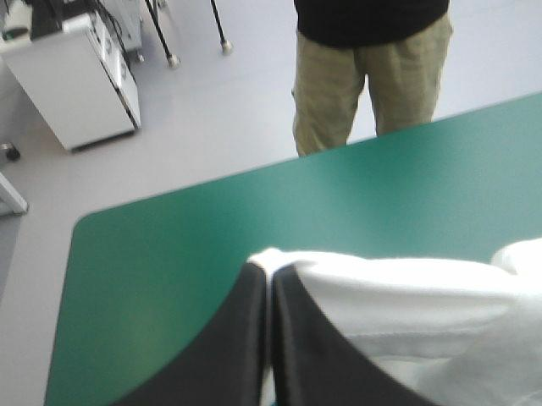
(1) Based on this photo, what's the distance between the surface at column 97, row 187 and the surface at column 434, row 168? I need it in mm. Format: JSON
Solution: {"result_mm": 1700}
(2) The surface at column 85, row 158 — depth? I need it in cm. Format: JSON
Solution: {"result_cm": 217.3}
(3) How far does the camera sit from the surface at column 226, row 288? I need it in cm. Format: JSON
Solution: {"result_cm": 61.2}
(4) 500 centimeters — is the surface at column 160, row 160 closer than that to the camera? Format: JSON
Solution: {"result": true}
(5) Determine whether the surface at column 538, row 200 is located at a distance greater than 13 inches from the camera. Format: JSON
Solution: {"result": true}
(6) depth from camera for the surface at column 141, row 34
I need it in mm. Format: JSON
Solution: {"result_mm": 2979}
